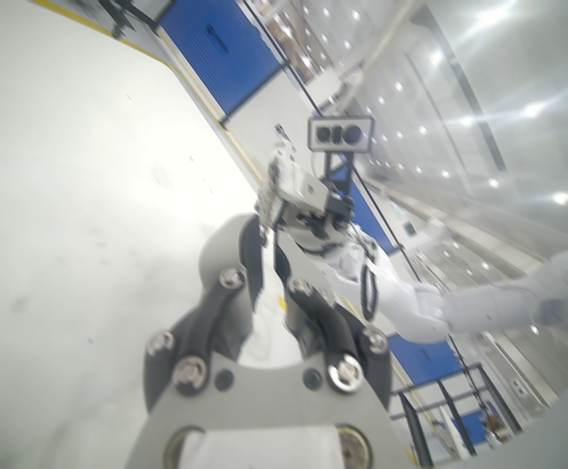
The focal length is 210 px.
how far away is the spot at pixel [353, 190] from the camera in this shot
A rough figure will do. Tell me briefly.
Depth: 2.9 metres.
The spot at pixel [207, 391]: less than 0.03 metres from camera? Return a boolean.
False
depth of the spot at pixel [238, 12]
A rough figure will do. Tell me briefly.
It's about 2.4 metres away.
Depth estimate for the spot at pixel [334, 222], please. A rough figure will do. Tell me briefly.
Roughly 0.2 metres.
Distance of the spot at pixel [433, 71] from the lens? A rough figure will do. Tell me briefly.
That's 3.7 metres.
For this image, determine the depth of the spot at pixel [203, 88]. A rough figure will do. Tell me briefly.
Close to 2.8 metres.
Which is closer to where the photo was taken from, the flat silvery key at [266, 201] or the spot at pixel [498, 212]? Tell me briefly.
Looks like the flat silvery key at [266, 201].
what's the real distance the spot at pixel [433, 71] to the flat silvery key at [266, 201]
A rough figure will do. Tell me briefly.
They're about 5.6 metres apart.
